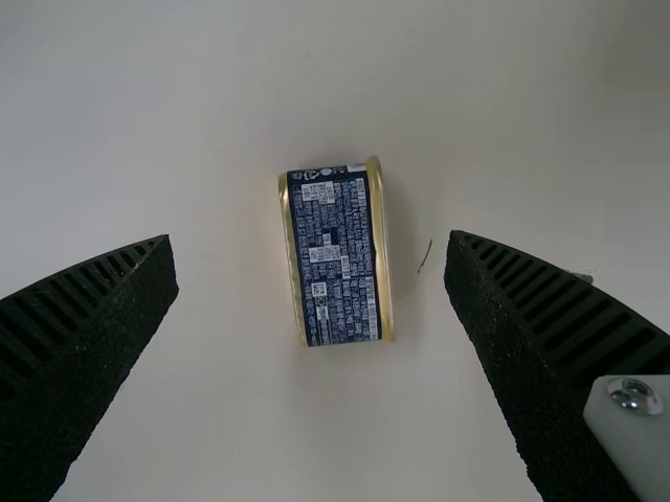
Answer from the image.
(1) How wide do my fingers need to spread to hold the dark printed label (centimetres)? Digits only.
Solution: 3.8
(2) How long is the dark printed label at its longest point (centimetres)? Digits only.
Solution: 8.9
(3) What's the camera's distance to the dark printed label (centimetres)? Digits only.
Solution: 19.8
